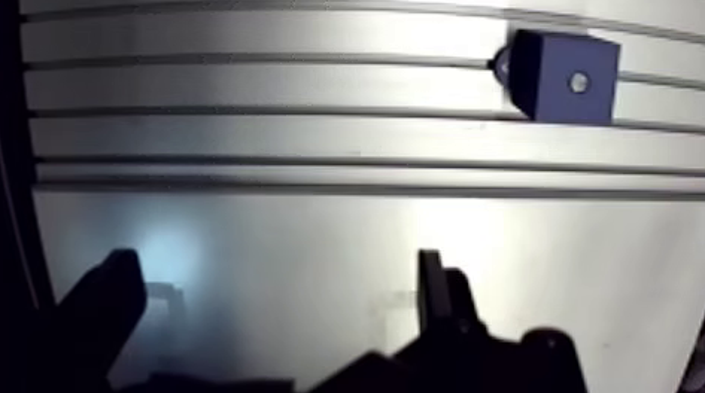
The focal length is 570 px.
(1) Is the small dark nub at 495,63 at a shallower depth than the surface at 589,352? True or false?
Solution: True.
(2) Camera-to-surface at 661,48 range in mm?
Solution: 509mm.
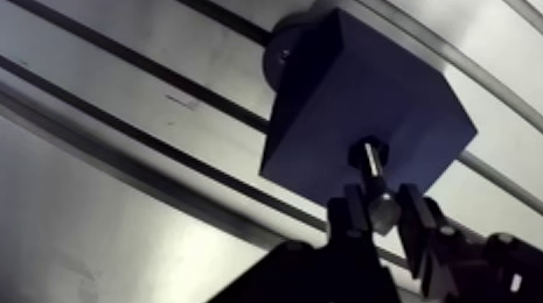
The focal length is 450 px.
(3) Is the bolt at 373,166 at a shallower depth than the surface at 140,180? True or false?
Solution: True.
(4) Camera-to-block at 346,86 range in mm?
Solution: 184mm.
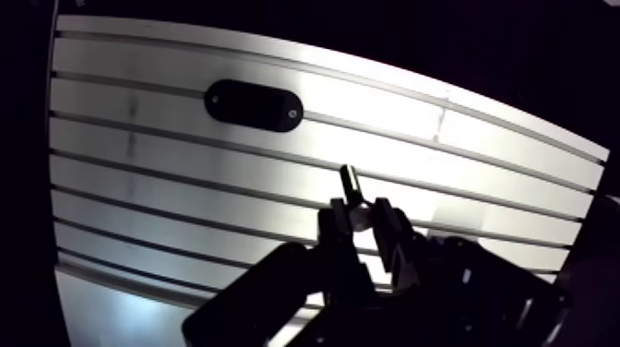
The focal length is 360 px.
(5) Camera-to-flat black oblong holder at 253,104 range in mm?
Solution: 359mm.
